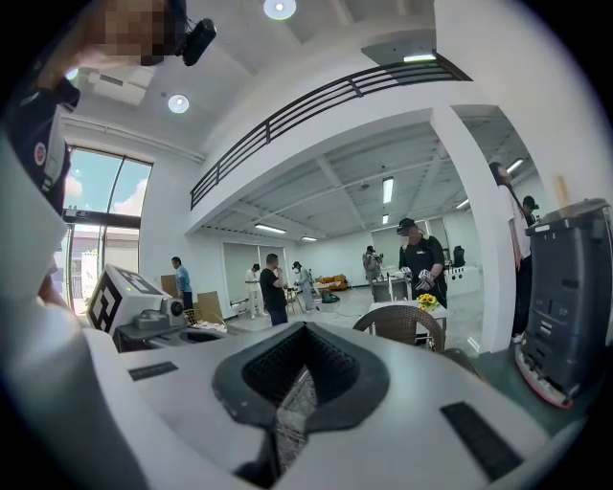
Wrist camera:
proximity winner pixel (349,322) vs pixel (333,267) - Pixel (349,322)
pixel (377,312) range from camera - 87 centimetres
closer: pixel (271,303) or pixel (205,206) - Pixel (271,303)
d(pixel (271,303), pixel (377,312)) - 148 centimetres
